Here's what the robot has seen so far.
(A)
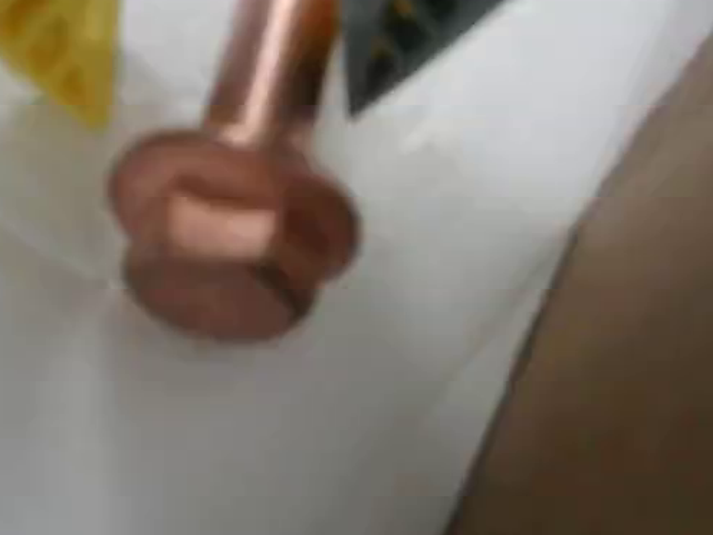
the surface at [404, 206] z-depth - 115 mm
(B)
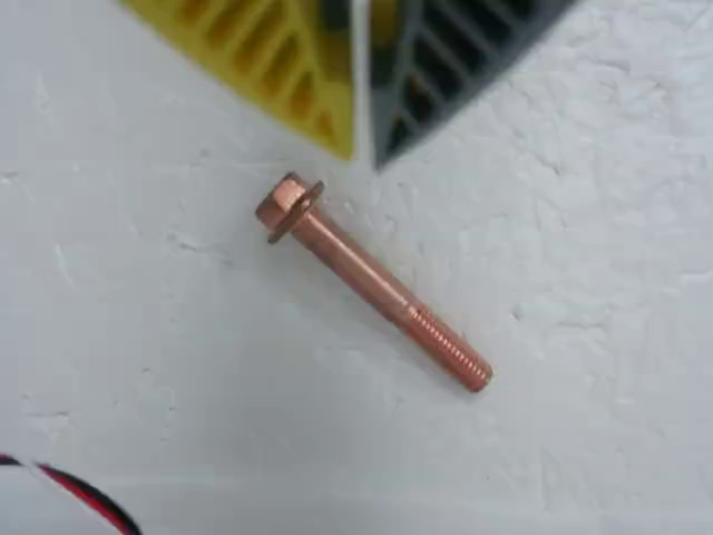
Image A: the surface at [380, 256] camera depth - 118 mm
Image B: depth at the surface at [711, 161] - 194 mm
